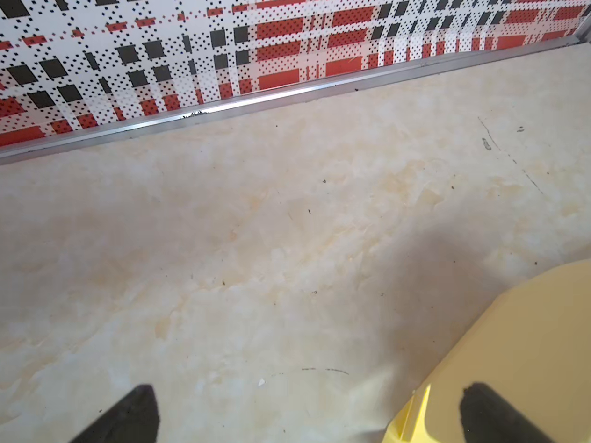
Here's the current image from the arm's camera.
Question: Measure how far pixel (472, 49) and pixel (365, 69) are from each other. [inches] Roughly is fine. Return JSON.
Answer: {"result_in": 9}

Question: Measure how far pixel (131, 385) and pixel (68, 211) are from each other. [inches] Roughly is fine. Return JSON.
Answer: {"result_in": 8}

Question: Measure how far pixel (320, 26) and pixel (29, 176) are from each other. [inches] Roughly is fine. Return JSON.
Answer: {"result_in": 16}

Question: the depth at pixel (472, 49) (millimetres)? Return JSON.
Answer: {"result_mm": 589}

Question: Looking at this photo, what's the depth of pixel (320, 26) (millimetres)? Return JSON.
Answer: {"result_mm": 460}

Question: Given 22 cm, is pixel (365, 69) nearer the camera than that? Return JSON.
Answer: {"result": false}

